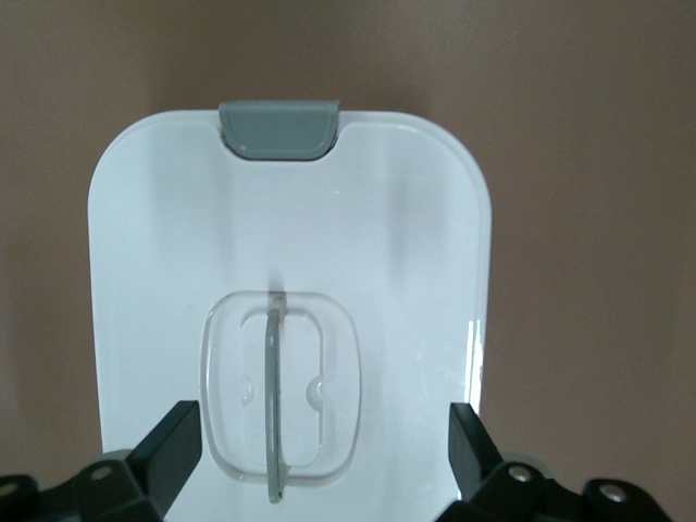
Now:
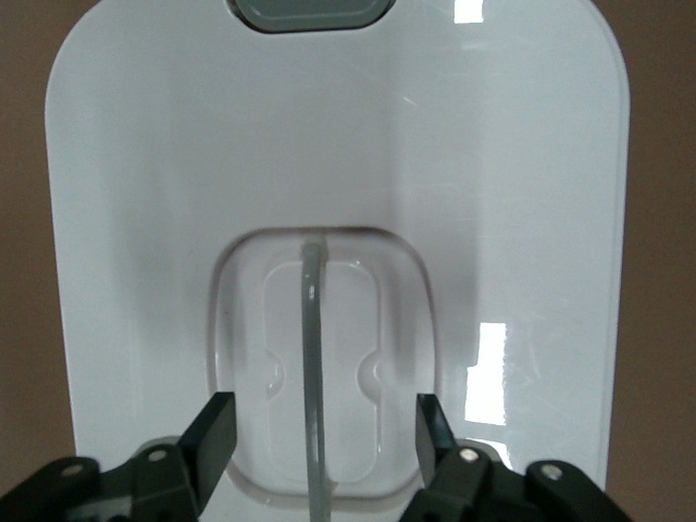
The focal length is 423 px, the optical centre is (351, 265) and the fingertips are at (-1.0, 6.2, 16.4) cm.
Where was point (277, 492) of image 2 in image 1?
[248, 472]
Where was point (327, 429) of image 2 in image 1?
[283, 429]
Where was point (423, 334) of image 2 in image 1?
[352, 365]
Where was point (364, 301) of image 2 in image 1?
[311, 342]
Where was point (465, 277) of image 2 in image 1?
[380, 329]
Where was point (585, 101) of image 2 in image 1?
[461, 219]
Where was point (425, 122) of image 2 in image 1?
[355, 226]
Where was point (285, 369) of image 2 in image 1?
[256, 386]
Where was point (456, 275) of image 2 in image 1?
[373, 327]
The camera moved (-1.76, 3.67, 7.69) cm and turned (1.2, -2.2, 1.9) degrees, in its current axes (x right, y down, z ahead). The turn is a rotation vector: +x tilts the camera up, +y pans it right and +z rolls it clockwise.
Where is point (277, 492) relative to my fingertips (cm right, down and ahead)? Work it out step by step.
In image 1: (248, 472)
Lens distortion: small
Without the rotation = (248, 472) rotated by (-1.2, 2.2, -1.9) degrees = (271, 484)
Disparity in y = 484 − 492 = -8 px, too small to triangulate
Depth by eye ≈ 19.5 cm
Right of the camera = (x − centre x) × depth ÷ focal length = (277 − 351) × 19.5 ÷ 423 = -3.4 cm
Down from the camera = (y − centre y) × depth ÷ focal length = (492 − 265) × 19.5 ÷ 423 = 10.5 cm
From the fingertips = (right, down, depth) − fingertips = (-3.4, 10.5, 19.5) − (-1.0, 6.2, 16.4) = (-2.4, 4.3, 3.1) cm
If I closed now, would that point be between the fingertips? no
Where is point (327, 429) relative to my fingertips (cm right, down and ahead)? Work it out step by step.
In image 1: (283, 429)
Lens distortion: small
Without the rotation = (283, 429) rotated by (-1.2, 2.2, -1.9) degrees = (305, 440)
Disparity in x = 305 − 327 = -22 px
Pixels from centre = 305 − 351 = -46 px
Depth = (focal length × move right − pixels from centre × move ahead) ÷ disparity = (423 × (-1.76) − (-46) × 7.69) ÷ (-22) = (-744.48 − (-353.74)) ÷ (-22) = -390.74 ÷ (-22) = 17.8 cm
Right of the camera = (x − centre x) × depth ÷ focal length = (327 − 351) × 17.8 ÷ 423 = -1.0 cm
Down from the camera = (y − centre y) × depth ÷ focal length = (429 − 265) × 17.8 ÷ 423 = 6.9 cm
From the fingertips = (right, down, depth) − fingertips = (-1.0, 6.9, 17.8) − (-1.0, 6.2, 16.4) = (0.0, 0.7, 1.4) cm
If I closed now, would that point be between the fingertips? maybe
